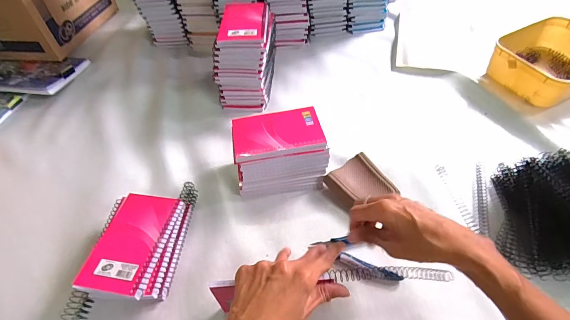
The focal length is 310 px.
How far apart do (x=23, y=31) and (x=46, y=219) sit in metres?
0.498

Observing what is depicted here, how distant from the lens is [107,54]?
802 mm

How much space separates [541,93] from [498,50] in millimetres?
111

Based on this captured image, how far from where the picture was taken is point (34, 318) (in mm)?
388

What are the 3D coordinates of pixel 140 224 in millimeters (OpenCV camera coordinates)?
(-189, 84, 409)

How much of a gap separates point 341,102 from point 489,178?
0.280 meters

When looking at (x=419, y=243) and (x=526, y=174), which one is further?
(x=526, y=174)

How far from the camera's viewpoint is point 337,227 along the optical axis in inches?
17.56

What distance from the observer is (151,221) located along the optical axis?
410 mm

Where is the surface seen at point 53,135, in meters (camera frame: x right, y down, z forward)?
(-0.452, -0.049, 0.611)

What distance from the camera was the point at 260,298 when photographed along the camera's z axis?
28.2 centimetres

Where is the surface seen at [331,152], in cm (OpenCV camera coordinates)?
(7.9, -1.2, 53.3)

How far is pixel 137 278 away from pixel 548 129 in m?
0.679

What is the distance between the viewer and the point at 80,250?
452 mm

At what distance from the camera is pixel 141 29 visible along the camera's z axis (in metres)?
0.879

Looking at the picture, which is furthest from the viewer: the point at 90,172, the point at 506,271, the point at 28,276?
the point at 90,172

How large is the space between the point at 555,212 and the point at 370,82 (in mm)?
389

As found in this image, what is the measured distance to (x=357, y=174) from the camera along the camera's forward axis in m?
0.487

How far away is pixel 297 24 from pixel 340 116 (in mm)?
292

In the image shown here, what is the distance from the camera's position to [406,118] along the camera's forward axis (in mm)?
585

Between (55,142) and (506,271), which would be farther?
(55,142)

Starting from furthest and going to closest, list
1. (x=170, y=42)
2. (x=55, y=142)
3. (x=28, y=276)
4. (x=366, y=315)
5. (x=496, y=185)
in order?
(x=170, y=42) > (x=55, y=142) > (x=496, y=185) > (x=28, y=276) > (x=366, y=315)

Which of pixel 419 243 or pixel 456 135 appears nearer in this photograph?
pixel 419 243
